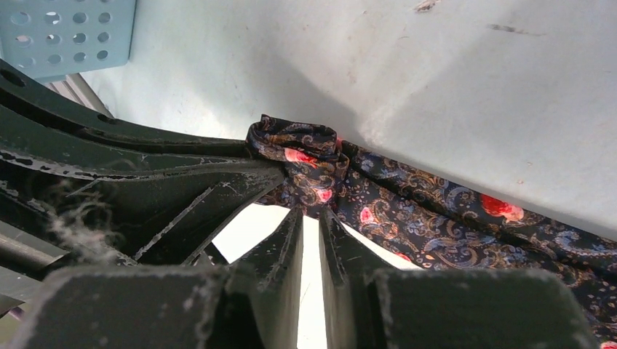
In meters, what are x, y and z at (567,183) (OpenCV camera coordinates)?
(0.100, 0.003, 0.120)

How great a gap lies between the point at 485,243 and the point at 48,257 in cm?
17.2

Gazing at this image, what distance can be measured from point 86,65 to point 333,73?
0.624 ft

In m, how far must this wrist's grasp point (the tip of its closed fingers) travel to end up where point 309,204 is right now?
0.02

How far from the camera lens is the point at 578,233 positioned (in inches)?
4.77

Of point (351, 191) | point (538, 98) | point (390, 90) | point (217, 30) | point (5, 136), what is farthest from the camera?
point (217, 30)

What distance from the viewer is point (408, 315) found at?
0.120ft

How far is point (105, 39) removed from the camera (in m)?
0.22

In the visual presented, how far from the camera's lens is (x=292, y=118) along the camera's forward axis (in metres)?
0.18

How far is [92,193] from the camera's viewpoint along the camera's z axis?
120 millimetres

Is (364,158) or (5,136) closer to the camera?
(5,136)

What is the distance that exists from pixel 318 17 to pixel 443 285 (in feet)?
0.49

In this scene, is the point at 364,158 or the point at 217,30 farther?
the point at 217,30

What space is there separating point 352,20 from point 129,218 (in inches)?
5.25

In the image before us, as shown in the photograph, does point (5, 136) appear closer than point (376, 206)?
Yes

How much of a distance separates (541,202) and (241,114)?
169 millimetres

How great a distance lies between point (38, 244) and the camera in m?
0.10

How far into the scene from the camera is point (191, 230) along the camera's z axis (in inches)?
6.13

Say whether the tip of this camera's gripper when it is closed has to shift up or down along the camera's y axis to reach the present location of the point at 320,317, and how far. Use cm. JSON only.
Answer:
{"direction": "down", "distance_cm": 9.0}

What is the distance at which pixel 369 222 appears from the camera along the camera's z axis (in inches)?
6.58

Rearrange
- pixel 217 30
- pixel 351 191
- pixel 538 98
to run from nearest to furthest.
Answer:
pixel 538 98, pixel 351 191, pixel 217 30

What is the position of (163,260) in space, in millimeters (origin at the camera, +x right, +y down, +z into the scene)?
(-70, 41, 148)

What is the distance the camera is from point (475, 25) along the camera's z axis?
0.12 meters

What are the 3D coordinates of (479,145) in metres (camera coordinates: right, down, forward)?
(0.072, -0.013, 0.133)

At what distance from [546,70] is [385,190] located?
0.08m

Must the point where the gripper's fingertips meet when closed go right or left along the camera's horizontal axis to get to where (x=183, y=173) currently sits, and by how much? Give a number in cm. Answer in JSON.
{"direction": "left", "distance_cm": 5.4}

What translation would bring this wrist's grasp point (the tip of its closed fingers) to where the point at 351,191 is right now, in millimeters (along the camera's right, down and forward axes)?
(22, -9, 20)
